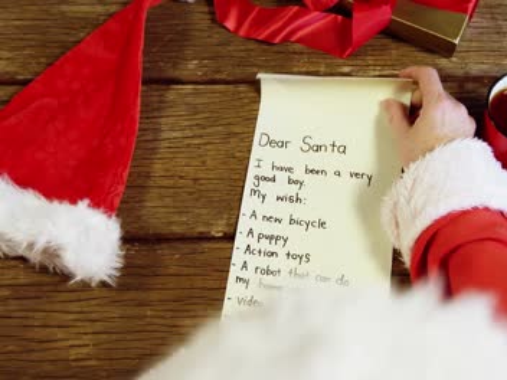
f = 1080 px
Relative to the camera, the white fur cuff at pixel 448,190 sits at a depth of 107.2 centimetres.
